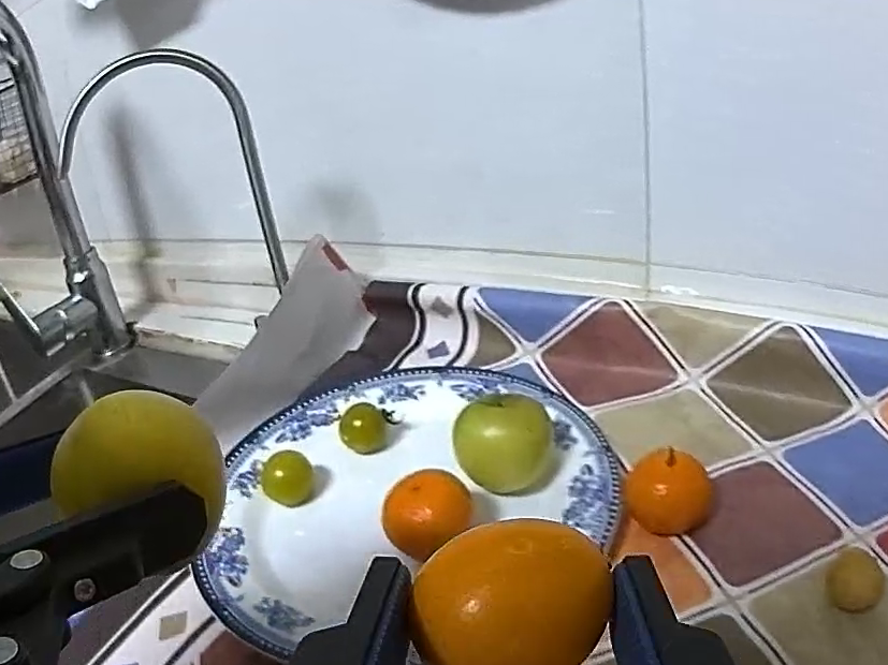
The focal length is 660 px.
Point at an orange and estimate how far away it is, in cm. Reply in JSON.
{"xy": [509, 608], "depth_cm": 10.6}
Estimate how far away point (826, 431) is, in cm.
35.2
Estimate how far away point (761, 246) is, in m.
0.376
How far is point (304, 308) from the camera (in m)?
0.430
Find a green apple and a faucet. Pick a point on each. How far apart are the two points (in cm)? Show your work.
Green apple: at (503, 434), depth ≈ 31.3 cm
Faucet: at (91, 309), depth ≈ 53.1 cm
Gap in the image plane ≈ 40.3 cm
Depth gap = 53.1 - 31.3 = 21.8 cm
Total distance = sqrt(gap in the image plane^2 + depth gap^2) = sqrt(40.3^2 + 21.8^2) = 45.8 cm
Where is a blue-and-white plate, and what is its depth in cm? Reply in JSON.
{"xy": [276, 570], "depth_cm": 29.8}
